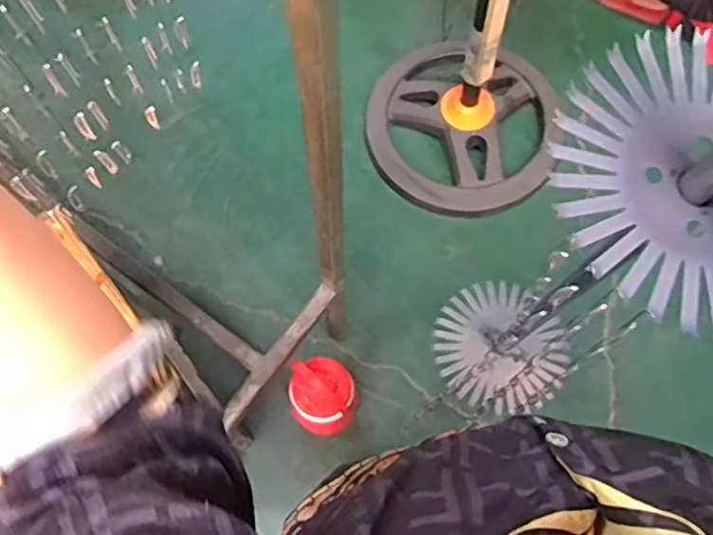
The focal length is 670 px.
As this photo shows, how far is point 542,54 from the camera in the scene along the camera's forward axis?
1777mm

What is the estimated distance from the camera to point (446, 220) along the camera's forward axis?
1.61 metres

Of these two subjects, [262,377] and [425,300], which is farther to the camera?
[425,300]

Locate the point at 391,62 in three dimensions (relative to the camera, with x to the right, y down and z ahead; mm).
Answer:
(88, -521, 1707)

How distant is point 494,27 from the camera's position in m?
1.32

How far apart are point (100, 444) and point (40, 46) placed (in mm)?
305

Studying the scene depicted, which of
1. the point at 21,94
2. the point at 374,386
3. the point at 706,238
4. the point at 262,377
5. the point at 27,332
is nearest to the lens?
the point at 27,332

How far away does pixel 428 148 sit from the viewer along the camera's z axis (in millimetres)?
1647

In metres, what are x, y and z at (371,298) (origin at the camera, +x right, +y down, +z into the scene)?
(0.034, 0.071, 1.550)

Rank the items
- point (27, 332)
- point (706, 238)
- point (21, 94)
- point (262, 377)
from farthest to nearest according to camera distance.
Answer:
1. point (262, 377)
2. point (21, 94)
3. point (706, 238)
4. point (27, 332)

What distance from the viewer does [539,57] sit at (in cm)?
177.9

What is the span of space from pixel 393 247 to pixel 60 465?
4.347 feet

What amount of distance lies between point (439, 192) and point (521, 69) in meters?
0.40

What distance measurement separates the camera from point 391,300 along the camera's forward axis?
1560mm

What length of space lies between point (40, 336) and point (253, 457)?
1.18m

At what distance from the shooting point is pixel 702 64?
0.46 metres

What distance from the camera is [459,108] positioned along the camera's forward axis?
1.59m

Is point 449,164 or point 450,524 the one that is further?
point 449,164

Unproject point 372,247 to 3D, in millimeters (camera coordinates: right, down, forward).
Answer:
(37, -48, 1580)

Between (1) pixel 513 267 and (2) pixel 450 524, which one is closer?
(2) pixel 450 524

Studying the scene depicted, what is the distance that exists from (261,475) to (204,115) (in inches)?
34.02

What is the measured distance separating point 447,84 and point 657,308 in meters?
1.34

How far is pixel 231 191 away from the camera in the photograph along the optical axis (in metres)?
1.64
